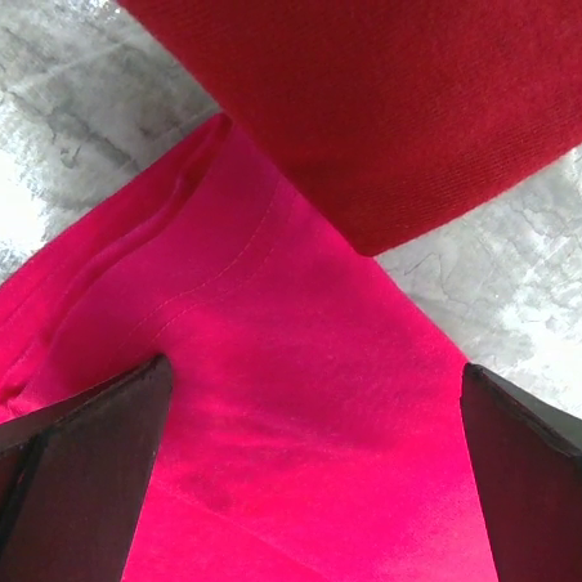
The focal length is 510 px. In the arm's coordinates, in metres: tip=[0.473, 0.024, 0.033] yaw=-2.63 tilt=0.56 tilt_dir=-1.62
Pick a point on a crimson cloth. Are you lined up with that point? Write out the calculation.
Crimson cloth: at (403, 110)
Spot straight below the gripper: (302, 350)
Offset right in the image ≈ -0.002 m
Offset up in the image ≈ 0.074 m
Image right, in the arm's axes = (cos(yaw), sin(yaw)) = (cos(-2.63), sin(-2.63)) = (-0.872, -0.490)
Image up, in the arm's axes = (-sin(yaw), cos(yaw)) = (0.490, -0.872)
Move = offset right × image right + offset up × image up = -0.002 × (-0.872, -0.490) + 0.074 × (0.490, -0.872) = (0.038, -0.064) m
Goal = tip + move = (0.473, 0.024) + (0.038, -0.064) = (0.511, -0.040) m
Distance to move = √(0.038² + (-0.064)²) = 0.074 m
Lined up (within 0.02 m)? 0.074 ≥ 0.02, so no
